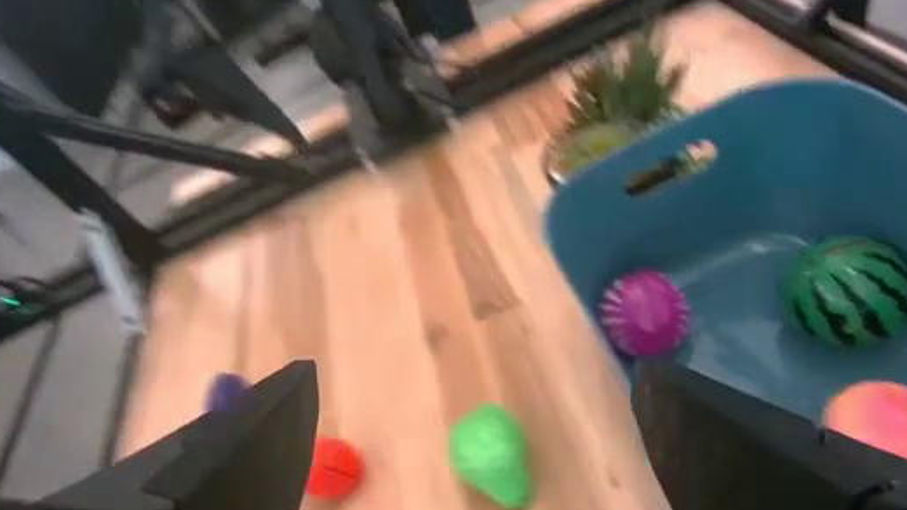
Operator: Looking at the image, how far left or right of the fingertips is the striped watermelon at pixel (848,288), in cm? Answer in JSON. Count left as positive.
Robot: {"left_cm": -21.9}
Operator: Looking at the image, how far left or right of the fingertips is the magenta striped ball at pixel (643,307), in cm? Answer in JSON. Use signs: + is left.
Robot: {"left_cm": -12.6}
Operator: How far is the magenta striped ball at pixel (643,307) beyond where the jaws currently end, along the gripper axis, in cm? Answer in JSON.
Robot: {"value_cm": 22.8}
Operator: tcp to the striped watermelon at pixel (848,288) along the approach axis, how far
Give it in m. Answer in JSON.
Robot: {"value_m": 0.188}
